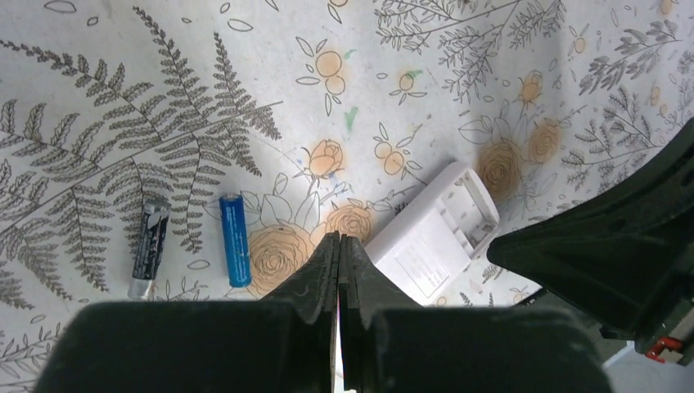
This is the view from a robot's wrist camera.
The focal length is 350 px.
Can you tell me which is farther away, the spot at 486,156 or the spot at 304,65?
the spot at 486,156
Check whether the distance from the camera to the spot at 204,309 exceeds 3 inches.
no
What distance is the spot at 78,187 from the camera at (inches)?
around 5 inches
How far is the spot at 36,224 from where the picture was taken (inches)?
around 5 inches
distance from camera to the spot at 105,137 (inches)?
around 5 inches
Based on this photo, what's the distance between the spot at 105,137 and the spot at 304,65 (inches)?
around 3 inches
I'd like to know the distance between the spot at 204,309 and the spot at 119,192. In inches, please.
around 5 inches
